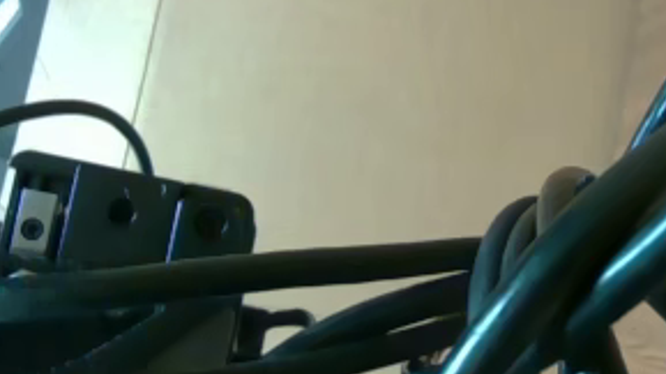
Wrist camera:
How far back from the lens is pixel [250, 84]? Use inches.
About 41.9 inches.
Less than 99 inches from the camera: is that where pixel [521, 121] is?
Yes.
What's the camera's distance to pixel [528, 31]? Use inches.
About 42.0 inches.
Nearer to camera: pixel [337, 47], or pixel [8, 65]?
Pixel [337, 47].
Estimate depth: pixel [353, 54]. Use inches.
About 41.9 inches.
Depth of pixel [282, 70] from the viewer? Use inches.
About 41.9 inches.
